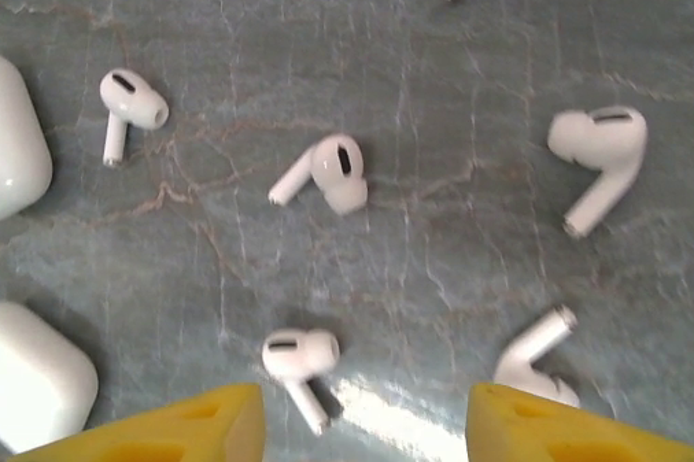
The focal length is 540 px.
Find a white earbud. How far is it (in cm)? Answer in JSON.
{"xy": [606, 140], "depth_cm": 12.6}
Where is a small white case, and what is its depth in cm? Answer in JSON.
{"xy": [21, 380], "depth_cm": 18.8}
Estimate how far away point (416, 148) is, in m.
0.155
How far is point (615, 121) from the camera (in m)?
0.125
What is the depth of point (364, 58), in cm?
15.9
